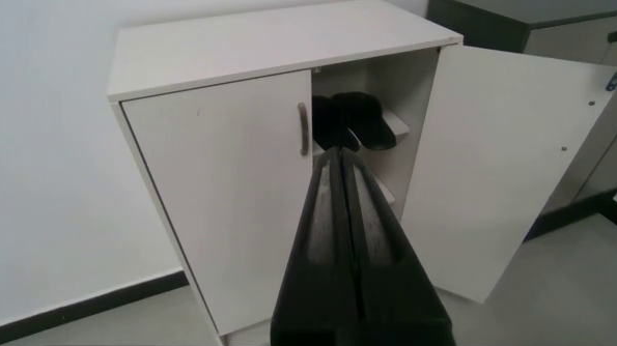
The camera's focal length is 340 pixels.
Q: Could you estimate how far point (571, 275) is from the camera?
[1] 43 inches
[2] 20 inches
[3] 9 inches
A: 1
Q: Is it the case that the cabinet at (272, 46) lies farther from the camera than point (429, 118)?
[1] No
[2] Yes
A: 1
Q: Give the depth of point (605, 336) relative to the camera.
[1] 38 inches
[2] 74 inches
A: 1
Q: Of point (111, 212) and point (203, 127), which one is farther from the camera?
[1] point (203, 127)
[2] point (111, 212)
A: 2
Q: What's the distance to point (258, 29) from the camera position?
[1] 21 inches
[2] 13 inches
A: 1
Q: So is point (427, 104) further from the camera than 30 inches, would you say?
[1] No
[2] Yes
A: 1
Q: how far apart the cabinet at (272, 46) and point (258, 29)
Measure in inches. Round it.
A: 3 inches
